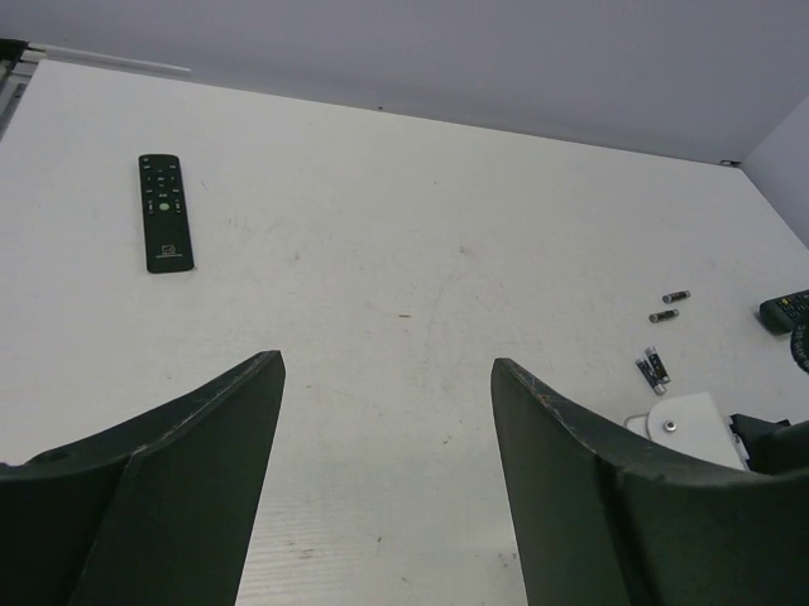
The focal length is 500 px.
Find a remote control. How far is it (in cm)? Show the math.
Pixel: (167, 232)
Opposite edges: (144, 214), (186, 211)
Size in pixels = √((186 - 144)² + (214 - 211)²) = 42 px
Physical size ≈ 3.9 cm
Depth = focal length · physical size / size in pixels = 500 · 3.9 / 42 = 46.4 cm
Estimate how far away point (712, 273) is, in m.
0.68
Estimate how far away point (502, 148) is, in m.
0.72
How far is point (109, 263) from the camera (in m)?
0.44
